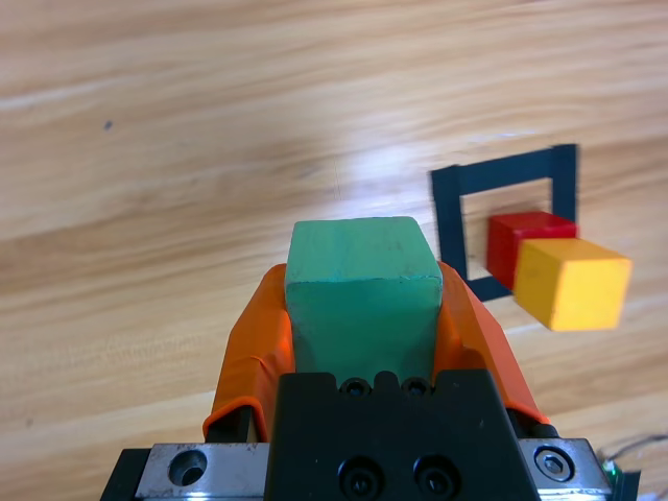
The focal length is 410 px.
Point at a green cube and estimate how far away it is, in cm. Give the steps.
Position in the image: (362, 297)
Edges: (286, 304), (442, 298)
Apparent size = sqrt((442 - 286)^2 + (304 - 298)^2) = 156 px
Physical size ≈ 4.3 cm
Distance from the camera = focal length * physical size / apparent size = 410 * 4.3 / 156 = 11.3 cm
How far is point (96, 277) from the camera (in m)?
0.27
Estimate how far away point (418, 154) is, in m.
0.26
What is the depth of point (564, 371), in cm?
32.9
